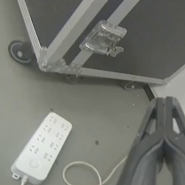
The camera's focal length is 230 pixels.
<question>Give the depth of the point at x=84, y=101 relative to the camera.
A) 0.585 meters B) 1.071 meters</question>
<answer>B</answer>
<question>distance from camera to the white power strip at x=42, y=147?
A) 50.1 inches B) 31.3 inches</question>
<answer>B</answer>
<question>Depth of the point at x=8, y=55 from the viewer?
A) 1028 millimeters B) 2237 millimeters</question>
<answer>A</answer>
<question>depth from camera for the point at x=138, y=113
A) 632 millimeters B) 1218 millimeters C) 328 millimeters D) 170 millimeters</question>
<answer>B</answer>
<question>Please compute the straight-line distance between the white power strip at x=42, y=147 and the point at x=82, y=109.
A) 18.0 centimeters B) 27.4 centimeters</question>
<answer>B</answer>
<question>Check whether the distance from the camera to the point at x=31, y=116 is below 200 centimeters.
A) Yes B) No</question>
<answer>A</answer>
